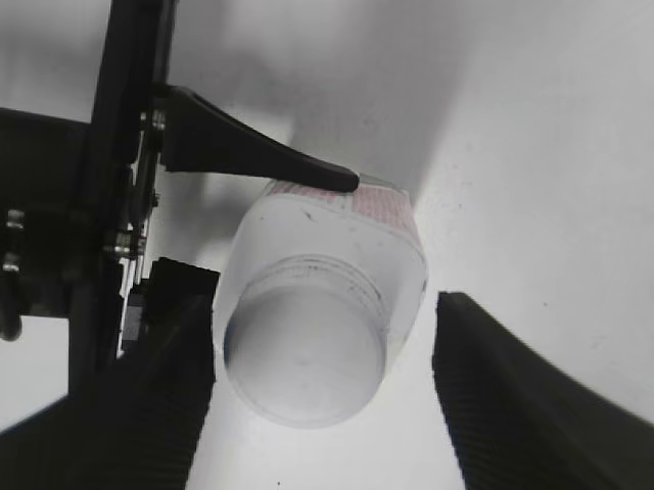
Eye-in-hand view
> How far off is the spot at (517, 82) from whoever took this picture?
8.3 inches
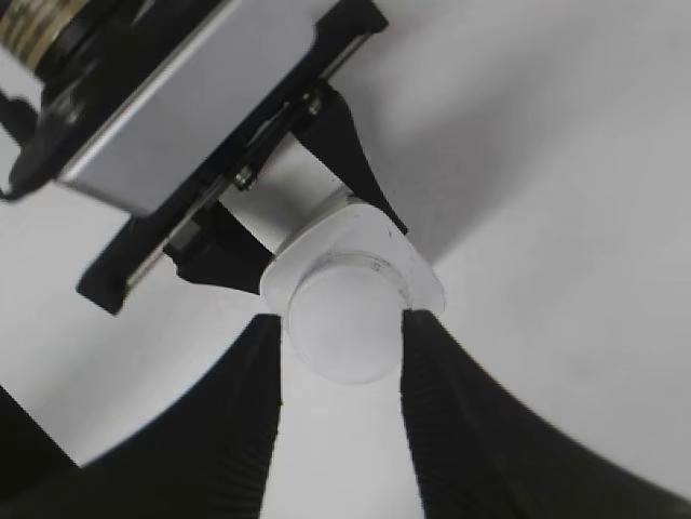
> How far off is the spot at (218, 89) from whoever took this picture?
4.8 inches
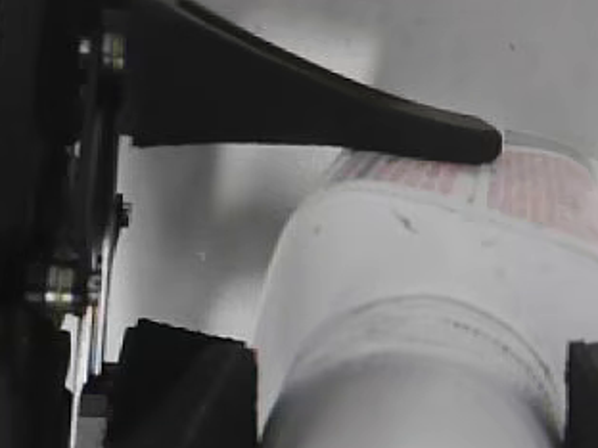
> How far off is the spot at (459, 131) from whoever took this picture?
6.6 inches
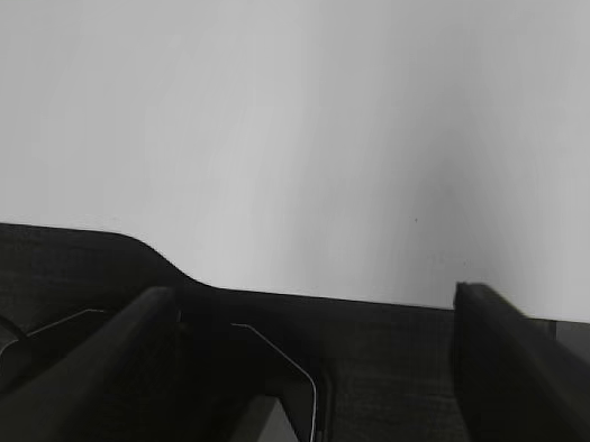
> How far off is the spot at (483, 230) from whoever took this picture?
11.3 inches
